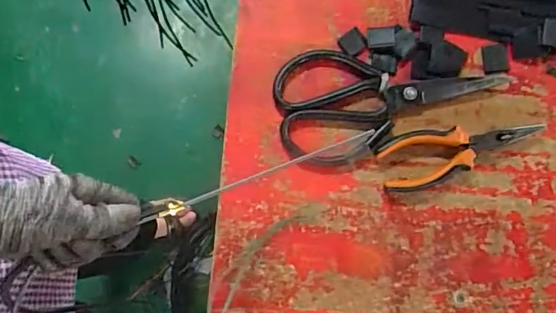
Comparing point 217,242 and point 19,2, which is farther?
point 19,2

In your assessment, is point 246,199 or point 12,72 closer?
point 246,199

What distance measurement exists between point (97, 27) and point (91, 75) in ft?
0.435

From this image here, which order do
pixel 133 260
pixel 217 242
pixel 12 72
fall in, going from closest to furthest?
pixel 217 242
pixel 133 260
pixel 12 72

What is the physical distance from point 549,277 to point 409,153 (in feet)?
0.565

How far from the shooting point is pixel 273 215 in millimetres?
461

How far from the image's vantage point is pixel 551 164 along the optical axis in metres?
0.480

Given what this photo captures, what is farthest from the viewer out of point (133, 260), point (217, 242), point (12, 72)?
point (12, 72)

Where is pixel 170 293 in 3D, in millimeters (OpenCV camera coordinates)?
(-254, 323, 1154)

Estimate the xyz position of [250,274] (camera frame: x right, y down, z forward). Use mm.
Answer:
(-25, 109, 450)

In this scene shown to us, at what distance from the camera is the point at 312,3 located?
0.502 metres

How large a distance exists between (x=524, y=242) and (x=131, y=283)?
918 mm

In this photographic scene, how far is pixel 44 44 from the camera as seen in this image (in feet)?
4.291

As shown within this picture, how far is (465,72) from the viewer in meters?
0.493

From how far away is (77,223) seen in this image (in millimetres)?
323

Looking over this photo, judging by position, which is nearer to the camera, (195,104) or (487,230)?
(487,230)

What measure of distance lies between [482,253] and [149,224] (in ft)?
2.798

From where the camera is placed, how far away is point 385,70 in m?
0.487

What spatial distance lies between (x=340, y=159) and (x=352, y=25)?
0.459ft

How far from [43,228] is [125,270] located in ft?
2.897

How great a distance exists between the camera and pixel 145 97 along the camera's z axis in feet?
4.262

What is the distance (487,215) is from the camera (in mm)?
465

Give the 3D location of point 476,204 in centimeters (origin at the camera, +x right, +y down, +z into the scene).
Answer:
(18.9, 4.6, 46.7)
